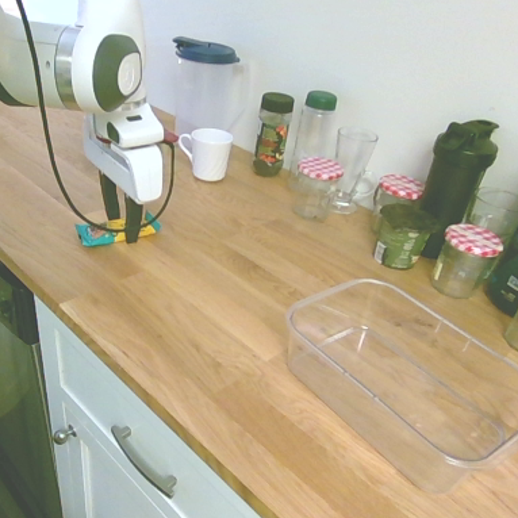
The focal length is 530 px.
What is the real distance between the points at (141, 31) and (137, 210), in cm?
23.9
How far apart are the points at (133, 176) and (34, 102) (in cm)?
15.0
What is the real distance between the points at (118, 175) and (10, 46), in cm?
22.0
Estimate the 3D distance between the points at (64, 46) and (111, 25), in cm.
6.6
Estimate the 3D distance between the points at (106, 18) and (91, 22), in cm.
2.0
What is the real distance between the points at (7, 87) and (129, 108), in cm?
15.7
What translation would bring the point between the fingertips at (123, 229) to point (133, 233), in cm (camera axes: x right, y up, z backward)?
2.2, -1.3, 4.3
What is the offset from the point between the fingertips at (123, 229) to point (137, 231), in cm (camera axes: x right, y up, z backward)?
2.8, -1.0, 4.0
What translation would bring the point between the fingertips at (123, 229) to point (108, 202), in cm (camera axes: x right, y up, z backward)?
-2.4, 4.4, 0.3
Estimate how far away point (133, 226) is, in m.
0.82
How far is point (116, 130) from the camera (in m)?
0.69
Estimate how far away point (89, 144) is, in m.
0.83
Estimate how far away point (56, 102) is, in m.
0.63
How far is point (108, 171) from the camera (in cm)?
79.8
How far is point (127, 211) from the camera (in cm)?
80.3
